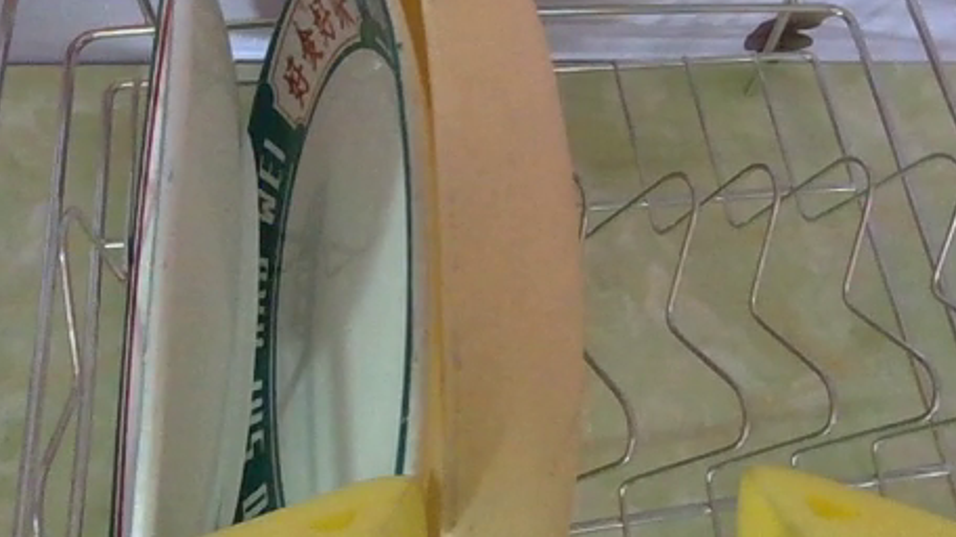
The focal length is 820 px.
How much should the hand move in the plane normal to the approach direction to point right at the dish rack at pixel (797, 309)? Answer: Right 0.090 meters, then down 0.107 meters.
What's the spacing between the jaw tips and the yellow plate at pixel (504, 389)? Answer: Approximately 0.018 meters.
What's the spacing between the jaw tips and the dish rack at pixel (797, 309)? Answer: Approximately 0.250 meters.
